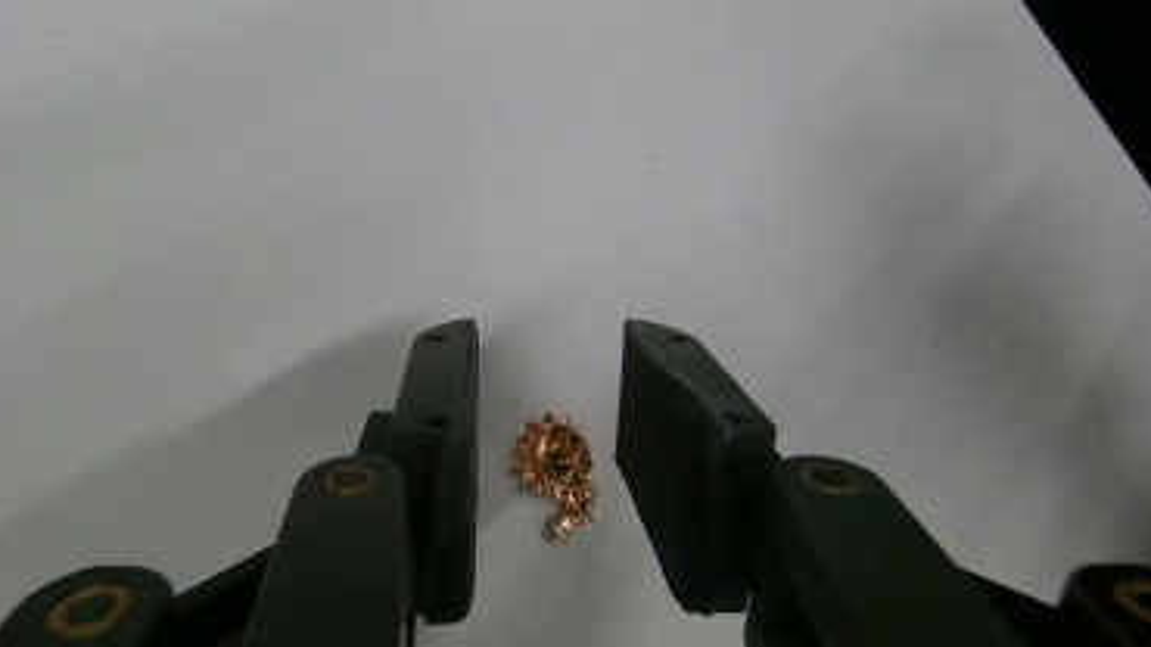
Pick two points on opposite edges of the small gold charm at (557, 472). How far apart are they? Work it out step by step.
Actual size ≈ 2.0 cm
Opposite edges: (531, 420), (584, 526)
Size in the image = √((584 − 531)² + (526 − 420)²) = 119 px
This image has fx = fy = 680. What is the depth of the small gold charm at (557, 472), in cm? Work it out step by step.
Distance = focal length × actual size / size in the image = 680 × 2.0 / 119 = 11.4 cm
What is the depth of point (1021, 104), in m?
0.22
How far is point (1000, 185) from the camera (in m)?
0.20
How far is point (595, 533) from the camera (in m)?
0.12
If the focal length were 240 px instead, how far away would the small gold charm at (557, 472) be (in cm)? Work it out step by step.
Distance = focal length × actual size / size in the image = 240 × 2.0 / 119 = 4.0 cm
